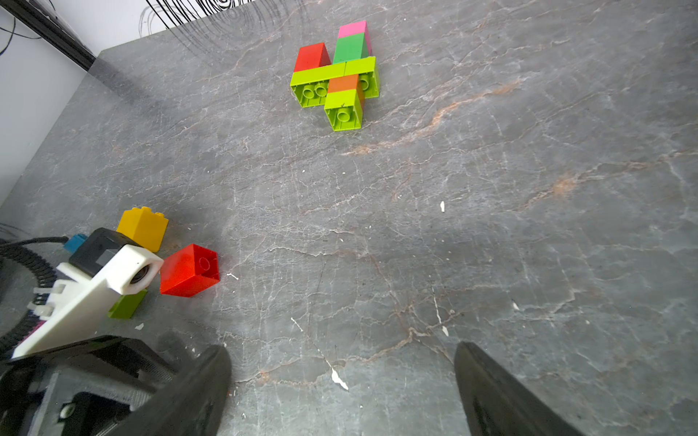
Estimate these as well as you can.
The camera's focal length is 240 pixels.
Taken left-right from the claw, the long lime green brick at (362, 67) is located 0.02 m right.
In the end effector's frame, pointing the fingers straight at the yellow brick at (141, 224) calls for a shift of 0.23 m left and 0.04 m down.
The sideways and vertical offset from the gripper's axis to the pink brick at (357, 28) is 0.01 m right and 0.14 m up.
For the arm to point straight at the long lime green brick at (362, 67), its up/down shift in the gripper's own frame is 0.10 m up.
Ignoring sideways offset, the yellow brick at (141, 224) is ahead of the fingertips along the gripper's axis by 0.18 m.
